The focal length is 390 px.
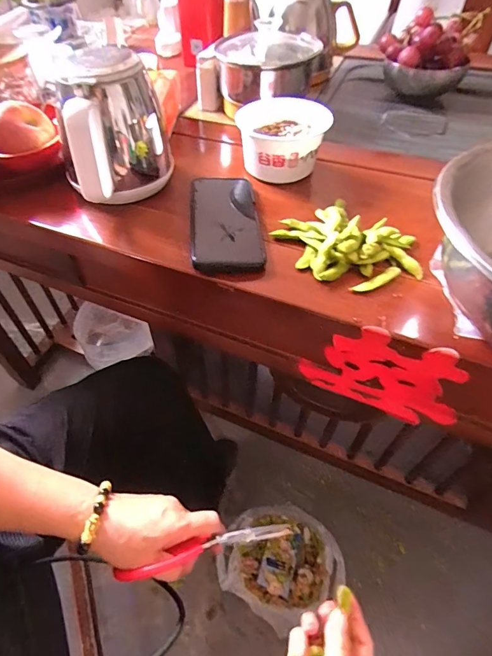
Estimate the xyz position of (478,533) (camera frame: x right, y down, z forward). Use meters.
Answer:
(0.499, 0.444, 0.951)

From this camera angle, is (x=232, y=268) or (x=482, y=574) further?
(x=482, y=574)

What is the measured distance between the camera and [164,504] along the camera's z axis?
1.253ft

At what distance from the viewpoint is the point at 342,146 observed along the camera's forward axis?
563 millimetres

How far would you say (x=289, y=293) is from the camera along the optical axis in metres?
0.39

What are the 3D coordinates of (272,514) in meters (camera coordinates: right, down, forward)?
(0.043, 0.349, 0.775)

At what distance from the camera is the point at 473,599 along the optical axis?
2.968ft

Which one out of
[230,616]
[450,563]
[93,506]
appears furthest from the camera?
[450,563]

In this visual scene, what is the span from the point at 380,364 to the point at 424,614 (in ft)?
2.40

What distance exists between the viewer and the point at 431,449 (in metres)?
0.84

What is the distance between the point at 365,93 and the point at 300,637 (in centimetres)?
81.8

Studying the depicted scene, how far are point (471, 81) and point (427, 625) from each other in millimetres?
1031

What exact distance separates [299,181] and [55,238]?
0.32 m

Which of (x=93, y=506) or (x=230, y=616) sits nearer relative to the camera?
(x=93, y=506)

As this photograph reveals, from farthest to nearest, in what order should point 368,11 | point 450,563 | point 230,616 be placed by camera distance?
point 368,11
point 450,563
point 230,616

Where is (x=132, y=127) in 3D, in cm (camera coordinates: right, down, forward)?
(-16.6, -29.1, 53.0)

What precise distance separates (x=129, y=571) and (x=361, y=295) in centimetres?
32.8

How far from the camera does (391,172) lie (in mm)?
538

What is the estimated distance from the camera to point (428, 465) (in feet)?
2.90

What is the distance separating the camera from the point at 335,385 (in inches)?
18.72

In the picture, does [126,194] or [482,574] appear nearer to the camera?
[126,194]

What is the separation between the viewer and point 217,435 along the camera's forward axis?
101.9 centimetres

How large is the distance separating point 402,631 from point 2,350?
113.8cm
